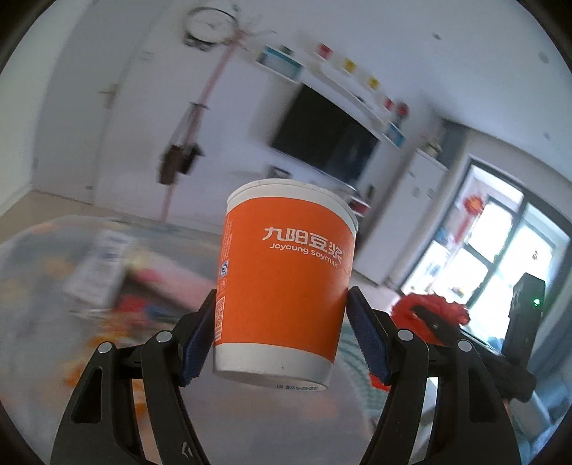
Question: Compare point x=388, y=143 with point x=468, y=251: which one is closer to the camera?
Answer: point x=388, y=143

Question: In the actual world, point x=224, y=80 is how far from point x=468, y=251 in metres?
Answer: 4.08

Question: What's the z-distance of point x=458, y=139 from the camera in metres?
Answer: 1.96

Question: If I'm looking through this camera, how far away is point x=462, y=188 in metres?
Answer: 2.14

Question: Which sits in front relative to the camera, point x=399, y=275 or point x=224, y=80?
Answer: point x=224, y=80

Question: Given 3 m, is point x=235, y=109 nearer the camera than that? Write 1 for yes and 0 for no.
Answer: 1

